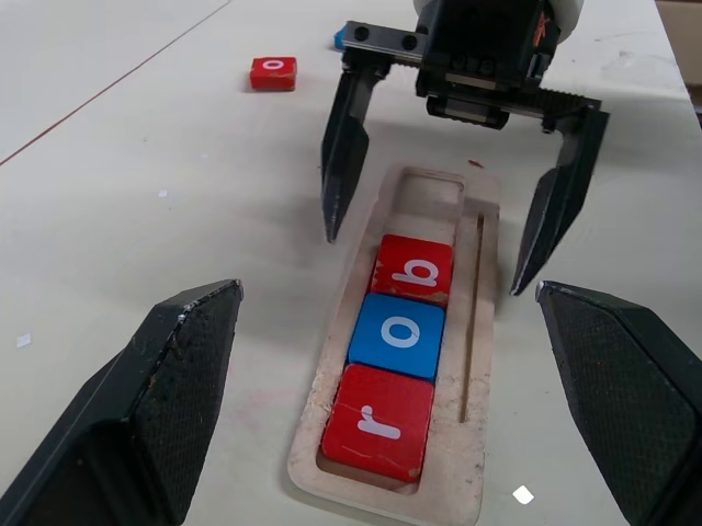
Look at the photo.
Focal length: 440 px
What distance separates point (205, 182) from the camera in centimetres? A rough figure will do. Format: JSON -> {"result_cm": 22}
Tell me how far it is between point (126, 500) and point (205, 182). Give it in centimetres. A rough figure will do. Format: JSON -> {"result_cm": 18}
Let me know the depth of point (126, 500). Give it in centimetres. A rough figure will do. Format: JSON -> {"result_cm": 6}
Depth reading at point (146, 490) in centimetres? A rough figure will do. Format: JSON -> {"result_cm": 6}
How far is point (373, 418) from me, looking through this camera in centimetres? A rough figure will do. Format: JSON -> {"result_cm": 14}
